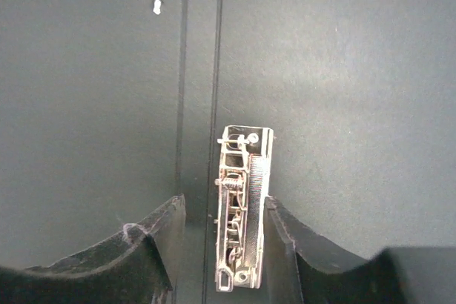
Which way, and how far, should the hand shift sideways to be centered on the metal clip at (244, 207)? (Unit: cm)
right 1cm

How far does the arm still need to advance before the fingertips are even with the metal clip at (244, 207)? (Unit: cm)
2cm

